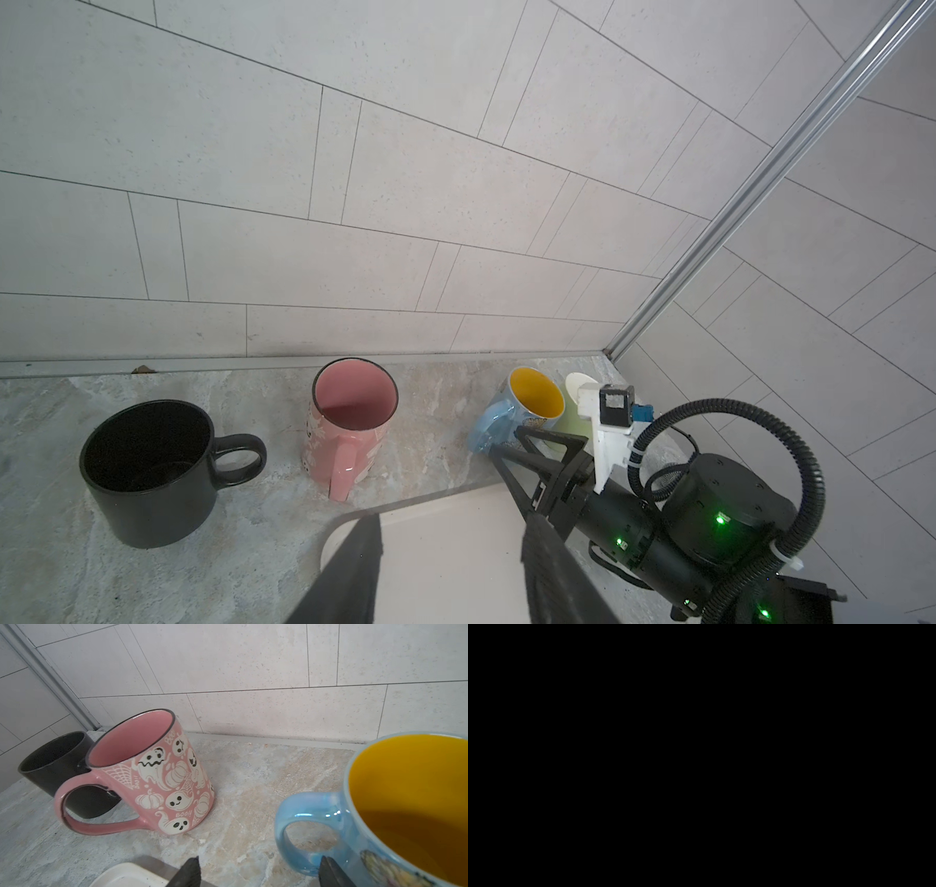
From the end effector fingertips to the pink mug located at <170, 780> it is 0.14m.
